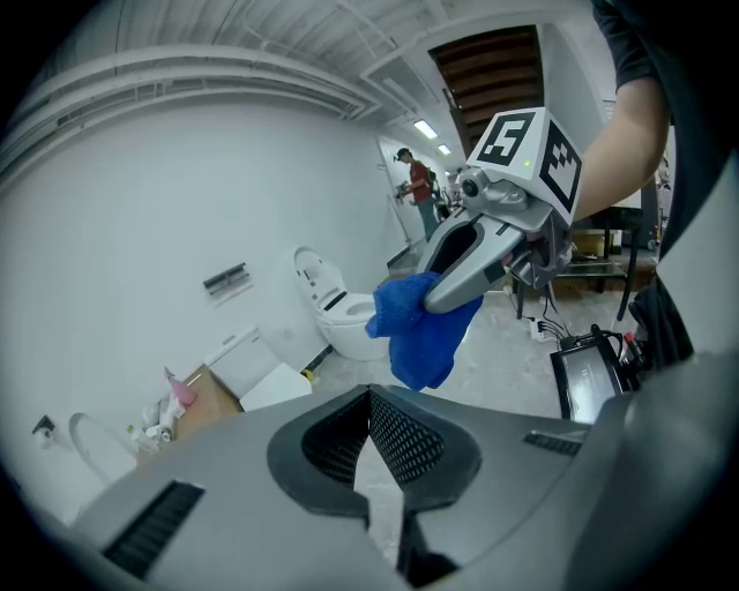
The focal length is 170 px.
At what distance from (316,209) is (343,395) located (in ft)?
5.939

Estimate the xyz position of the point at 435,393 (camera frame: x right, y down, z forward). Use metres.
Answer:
(0.425, 0.606, 0.974)

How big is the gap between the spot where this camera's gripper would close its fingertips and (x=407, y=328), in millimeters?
59

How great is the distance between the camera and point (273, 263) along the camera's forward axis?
1257 mm

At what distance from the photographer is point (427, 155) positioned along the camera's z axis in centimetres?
388.9

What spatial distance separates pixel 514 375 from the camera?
0.842 metres

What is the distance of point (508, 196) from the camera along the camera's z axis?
0.103 metres

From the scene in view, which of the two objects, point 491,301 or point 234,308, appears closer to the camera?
point 234,308

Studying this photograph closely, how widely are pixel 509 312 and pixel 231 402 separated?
2153mm

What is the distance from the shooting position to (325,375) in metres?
1.431

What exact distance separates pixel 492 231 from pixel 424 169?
110.22 inches

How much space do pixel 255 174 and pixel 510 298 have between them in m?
2.565

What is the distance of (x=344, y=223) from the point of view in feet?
6.099

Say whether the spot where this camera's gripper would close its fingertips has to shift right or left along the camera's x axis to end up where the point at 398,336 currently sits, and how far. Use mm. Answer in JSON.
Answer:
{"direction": "right", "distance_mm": 22}

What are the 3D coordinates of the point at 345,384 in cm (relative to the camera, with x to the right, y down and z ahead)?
(-17.4, 69.4, 127.9)

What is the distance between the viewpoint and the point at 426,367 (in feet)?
0.527

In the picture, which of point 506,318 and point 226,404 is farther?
point 506,318

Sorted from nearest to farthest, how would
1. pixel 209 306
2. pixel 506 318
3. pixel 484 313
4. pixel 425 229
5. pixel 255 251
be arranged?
pixel 209 306 → pixel 255 251 → pixel 506 318 → pixel 484 313 → pixel 425 229

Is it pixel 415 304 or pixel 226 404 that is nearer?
pixel 415 304

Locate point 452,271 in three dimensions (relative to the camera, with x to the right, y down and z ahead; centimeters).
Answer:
(7.1, -2.1, 13.9)

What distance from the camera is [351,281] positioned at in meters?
1.931

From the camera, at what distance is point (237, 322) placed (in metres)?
1.040

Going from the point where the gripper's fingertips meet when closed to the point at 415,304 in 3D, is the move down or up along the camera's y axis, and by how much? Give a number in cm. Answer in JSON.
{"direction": "up", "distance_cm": 4.7}

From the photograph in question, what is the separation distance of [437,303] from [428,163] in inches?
212.25

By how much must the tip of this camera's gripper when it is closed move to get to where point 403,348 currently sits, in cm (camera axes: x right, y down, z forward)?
(2.6, -0.4, 5.3)

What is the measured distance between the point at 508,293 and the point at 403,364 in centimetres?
197.3

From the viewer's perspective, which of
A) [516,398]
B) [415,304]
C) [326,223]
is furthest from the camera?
[326,223]
